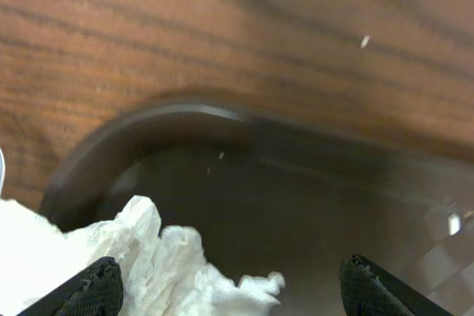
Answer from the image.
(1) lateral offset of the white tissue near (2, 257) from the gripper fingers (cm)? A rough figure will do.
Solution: left: 7
